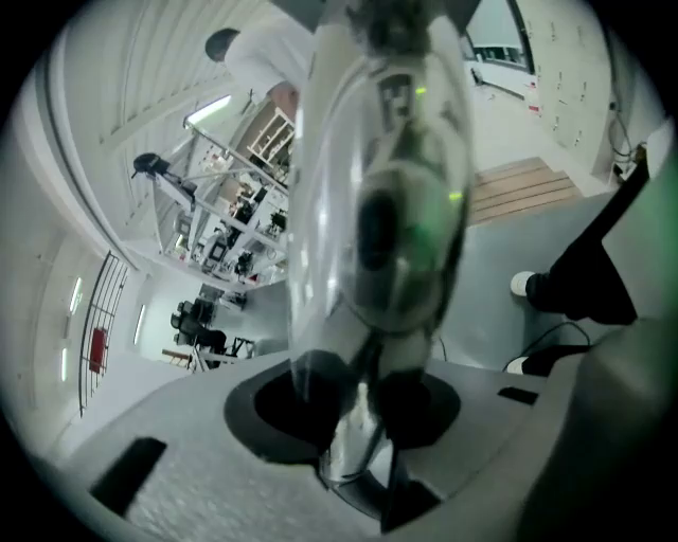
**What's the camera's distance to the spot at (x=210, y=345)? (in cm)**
169.8 cm from the camera.

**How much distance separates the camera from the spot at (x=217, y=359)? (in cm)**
Somewhere near 136.5 cm.

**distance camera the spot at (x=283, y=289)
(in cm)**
That's 192.9 cm.

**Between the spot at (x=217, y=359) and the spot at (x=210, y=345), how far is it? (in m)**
Roughly 0.532 m in a straight line.

